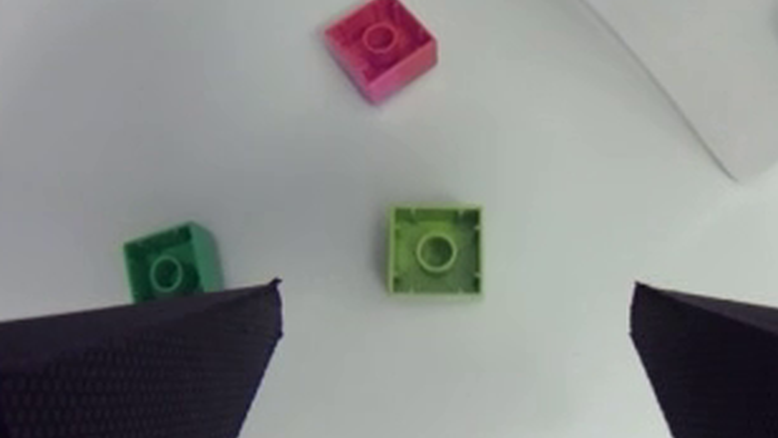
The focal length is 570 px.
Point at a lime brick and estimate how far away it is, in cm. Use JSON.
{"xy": [434, 250], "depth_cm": 19.5}
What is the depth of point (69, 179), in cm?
21.5
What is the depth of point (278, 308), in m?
0.103
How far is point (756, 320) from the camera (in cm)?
6.8
